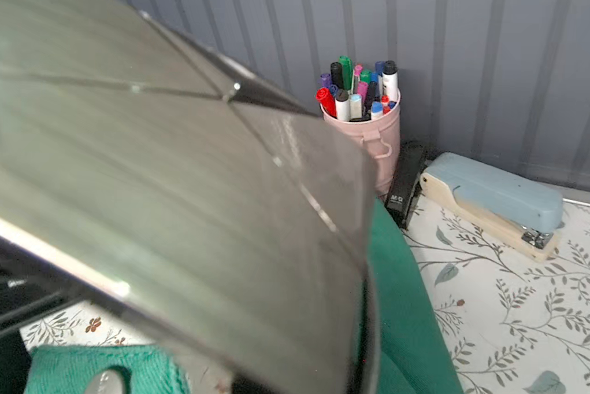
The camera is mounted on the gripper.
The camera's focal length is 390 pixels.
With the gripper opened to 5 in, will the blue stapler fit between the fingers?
Yes.
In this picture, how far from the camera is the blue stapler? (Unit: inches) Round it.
Approx. 16 in.
